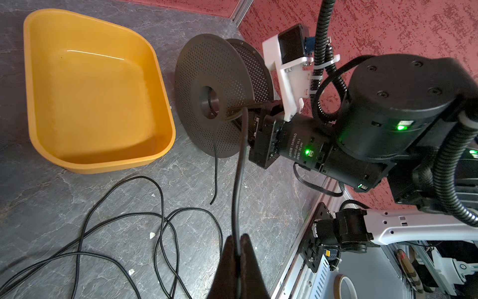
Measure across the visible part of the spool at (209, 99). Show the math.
Actual span: about 19.6 cm
Opposite edges: (187, 134), (247, 43)
Apparent span = sqrt((247 - 187)^2 + (134 - 43)^2) = 109 px
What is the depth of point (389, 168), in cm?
15.7
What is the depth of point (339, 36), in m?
0.55
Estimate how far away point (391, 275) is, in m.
0.65
